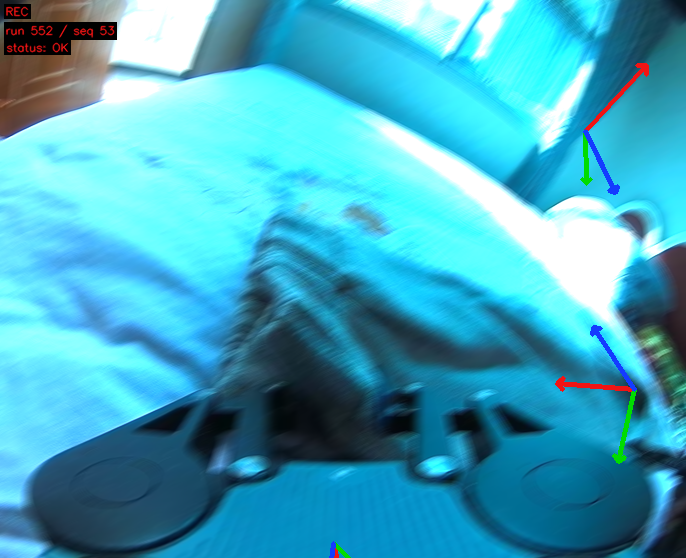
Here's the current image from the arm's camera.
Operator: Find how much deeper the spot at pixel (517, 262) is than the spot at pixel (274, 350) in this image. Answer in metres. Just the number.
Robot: 0.386
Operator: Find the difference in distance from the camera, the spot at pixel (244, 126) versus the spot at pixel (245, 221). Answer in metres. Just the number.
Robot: 0.139
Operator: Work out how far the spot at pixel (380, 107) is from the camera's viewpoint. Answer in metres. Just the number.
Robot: 1.390
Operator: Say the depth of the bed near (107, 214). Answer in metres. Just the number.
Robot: 0.164
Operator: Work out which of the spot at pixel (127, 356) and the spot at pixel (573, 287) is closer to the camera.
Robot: spot at pixel (127, 356)
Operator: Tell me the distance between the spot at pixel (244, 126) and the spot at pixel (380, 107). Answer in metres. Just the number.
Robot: 1.285
